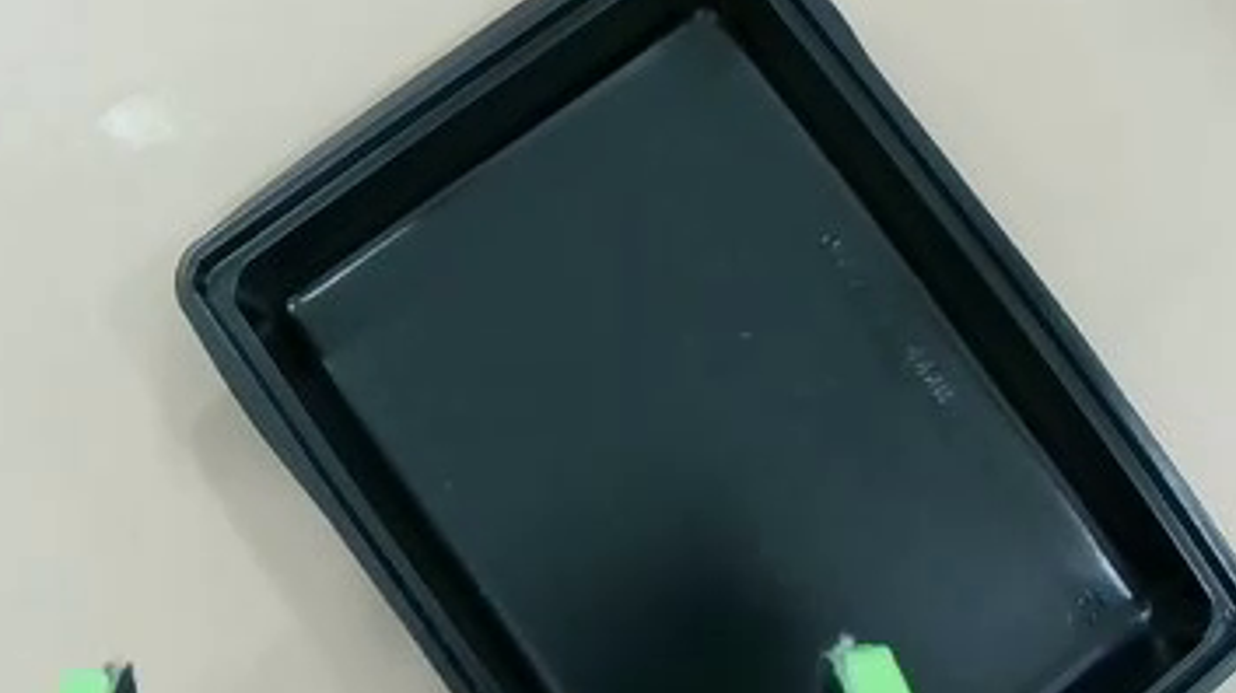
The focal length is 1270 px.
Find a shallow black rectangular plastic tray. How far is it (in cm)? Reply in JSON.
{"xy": [656, 362], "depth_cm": 26.0}
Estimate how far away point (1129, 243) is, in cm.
25.4
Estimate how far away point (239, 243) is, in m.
0.25
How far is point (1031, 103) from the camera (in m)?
0.26
